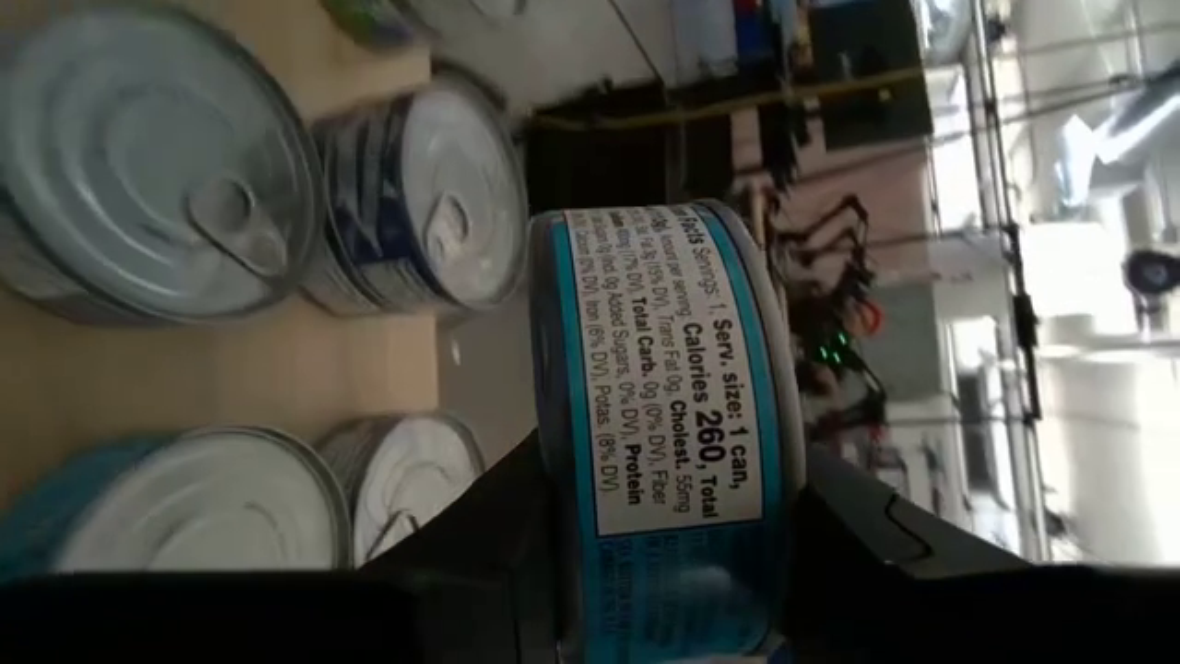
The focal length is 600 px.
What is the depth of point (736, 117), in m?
2.800
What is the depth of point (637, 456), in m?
0.077
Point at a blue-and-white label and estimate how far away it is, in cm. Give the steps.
Pixel: (677, 469)
Edge pixels: (573, 439), (777, 425)
Size in the image = √((777 − 573)² + (439 − 425)²) = 204 px
Real size ≈ 2.7 cm
Depth = focal length × real size / size in the image = 600 × 2.7 / 204 = 7.9 cm
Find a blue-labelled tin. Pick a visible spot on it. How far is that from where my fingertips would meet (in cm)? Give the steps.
Where the fingertips would meet: pixel (651, 437), depth ≈ 10.9 cm
Blue-labelled tin: pixel (424, 242), depth ≈ 20.3 cm
Ahead = object depth − fingertip depth = 20.3 − 10.9 = 9.4 cm
Right of the fingertips ≈ -6.8 cm
Down from the fingertips ≈ -5.0 cm
Distance = √(ahead² + right² + down²) = √(9.4² + (-6.8)² + (-5.0)²) = 12.6 cm
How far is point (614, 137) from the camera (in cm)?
214.1
